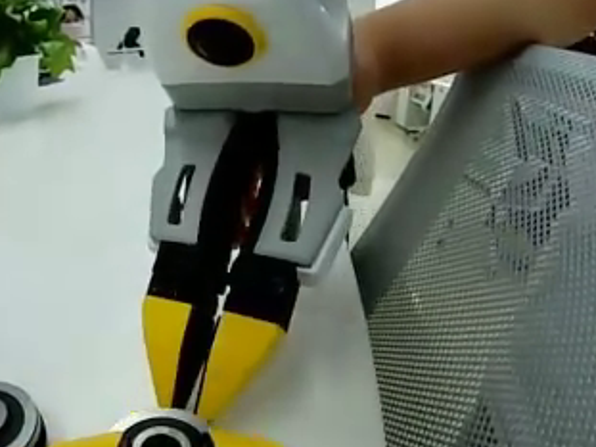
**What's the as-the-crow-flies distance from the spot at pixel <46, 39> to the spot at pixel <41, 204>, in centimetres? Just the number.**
53.1

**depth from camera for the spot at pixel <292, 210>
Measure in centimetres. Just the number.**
15.0

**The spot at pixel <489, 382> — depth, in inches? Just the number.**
6.6

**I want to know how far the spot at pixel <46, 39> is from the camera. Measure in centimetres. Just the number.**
61.7

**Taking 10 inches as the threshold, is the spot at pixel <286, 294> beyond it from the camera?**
Nope

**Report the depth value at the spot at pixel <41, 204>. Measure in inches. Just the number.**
11.8

